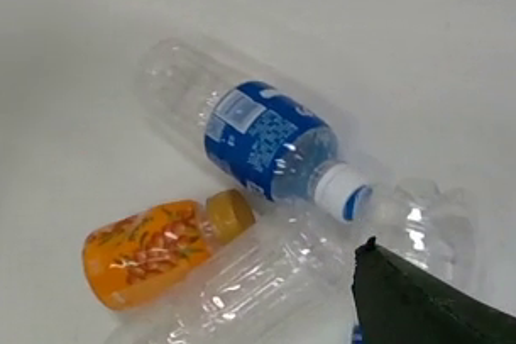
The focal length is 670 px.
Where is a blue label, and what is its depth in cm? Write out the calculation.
Position in the image: (256, 124)
Edge pixels: (229, 172), (285, 96)
Apparent size = sqrt((285 - 229)**2 + (172 - 96)**2) = 94 px
True size ~ 6.1 cm
Distance from the camera = focal length * true size / apparent size = 670 * 6.1 / 94 = 43.5 cm
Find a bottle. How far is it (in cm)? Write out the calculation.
Position in the image: (139, 255)
Edge pixels: (89, 279), (251, 210)
Apparent size = sqrt((251 - 89)**2 + (279 - 210)**2) = 176 px
True size ~ 12.0 cm
Distance from the camera = focal length * true size / apparent size = 670 * 12.0 / 176 = 45.7 cm
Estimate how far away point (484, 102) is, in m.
0.403
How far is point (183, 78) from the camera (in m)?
0.565
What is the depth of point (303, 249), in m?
0.438
